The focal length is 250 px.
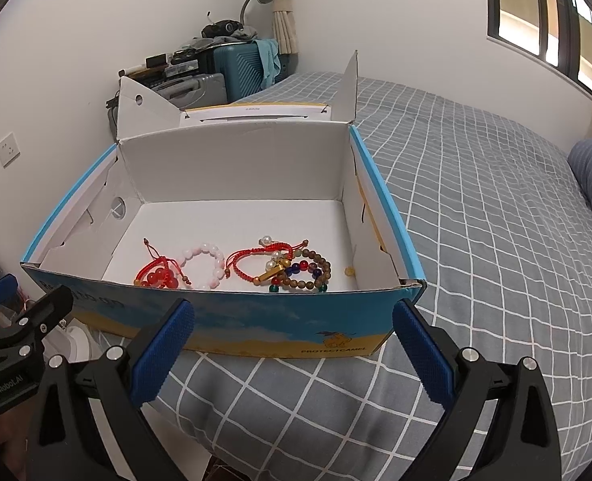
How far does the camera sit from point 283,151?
30.2 cm

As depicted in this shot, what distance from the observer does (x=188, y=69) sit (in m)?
0.729

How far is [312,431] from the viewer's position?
0.156 m

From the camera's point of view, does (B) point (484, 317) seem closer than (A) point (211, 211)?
Yes

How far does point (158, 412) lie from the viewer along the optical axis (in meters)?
0.168

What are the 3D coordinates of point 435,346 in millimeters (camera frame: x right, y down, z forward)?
(49, 38, 71)

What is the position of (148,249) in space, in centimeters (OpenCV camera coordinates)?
(-19.9, 1.3, 29.0)

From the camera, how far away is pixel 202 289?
0.251m

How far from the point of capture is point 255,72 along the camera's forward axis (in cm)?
91.3

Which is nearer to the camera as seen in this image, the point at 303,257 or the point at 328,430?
the point at 328,430

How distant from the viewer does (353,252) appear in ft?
0.919

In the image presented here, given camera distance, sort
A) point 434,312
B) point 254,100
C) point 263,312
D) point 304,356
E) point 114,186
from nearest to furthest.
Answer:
point 263,312 < point 304,356 < point 434,312 < point 114,186 < point 254,100

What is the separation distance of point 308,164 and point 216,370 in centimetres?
26.5

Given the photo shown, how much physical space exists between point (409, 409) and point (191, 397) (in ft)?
0.625

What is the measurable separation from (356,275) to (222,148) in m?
0.229

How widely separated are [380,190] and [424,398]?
18.5cm

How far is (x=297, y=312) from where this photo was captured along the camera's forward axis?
135mm

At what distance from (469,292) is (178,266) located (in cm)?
34.7

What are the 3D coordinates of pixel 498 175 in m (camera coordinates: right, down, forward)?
(0.541, -0.169, 0.477)

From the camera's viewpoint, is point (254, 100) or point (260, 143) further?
point (254, 100)

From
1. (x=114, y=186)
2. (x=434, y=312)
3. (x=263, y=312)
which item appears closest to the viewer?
(x=263, y=312)

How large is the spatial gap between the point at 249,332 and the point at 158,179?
0.290 metres

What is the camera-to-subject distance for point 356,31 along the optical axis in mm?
853
